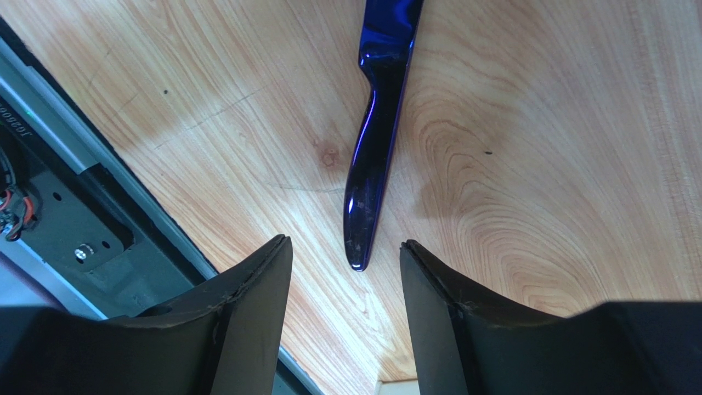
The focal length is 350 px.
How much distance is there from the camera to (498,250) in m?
0.161

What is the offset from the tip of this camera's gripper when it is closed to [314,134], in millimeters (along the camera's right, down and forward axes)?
(-13, -44, 7)

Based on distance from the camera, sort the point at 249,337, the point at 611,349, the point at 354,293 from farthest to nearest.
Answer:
the point at 354,293
the point at 249,337
the point at 611,349

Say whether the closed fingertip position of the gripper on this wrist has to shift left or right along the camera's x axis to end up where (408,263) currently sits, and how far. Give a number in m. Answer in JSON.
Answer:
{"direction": "right", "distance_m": 0.023}

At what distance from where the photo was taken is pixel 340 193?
0.556 ft

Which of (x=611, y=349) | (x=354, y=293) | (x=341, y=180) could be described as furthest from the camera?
(x=354, y=293)

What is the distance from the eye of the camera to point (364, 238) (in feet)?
0.561

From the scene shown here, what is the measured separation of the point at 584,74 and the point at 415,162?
0.065 meters

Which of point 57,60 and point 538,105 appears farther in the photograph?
point 57,60

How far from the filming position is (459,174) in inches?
5.78

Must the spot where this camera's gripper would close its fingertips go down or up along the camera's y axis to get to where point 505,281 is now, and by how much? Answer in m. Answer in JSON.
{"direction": "down", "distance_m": 0.024}

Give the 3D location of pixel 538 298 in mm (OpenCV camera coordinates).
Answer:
(92, 49, 168)

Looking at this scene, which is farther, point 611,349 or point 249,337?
point 249,337

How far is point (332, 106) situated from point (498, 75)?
0.064 meters

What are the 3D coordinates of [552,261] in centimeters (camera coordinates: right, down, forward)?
(9.1, 2.9, 15.6)

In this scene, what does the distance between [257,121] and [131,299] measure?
202 mm

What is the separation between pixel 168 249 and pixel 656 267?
263 mm

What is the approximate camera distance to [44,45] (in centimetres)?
17.4

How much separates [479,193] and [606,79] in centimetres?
5.8

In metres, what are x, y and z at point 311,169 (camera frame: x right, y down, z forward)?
(-0.016, -0.013, 0.167)

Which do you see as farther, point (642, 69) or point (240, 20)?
point (240, 20)

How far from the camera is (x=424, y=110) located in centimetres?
13.7

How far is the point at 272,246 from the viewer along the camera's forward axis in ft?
0.409

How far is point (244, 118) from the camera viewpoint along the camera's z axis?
0.163 m

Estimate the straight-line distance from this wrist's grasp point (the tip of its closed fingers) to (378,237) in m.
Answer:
0.032

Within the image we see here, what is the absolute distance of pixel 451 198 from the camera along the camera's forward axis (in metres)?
0.154

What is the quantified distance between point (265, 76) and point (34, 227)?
224 millimetres
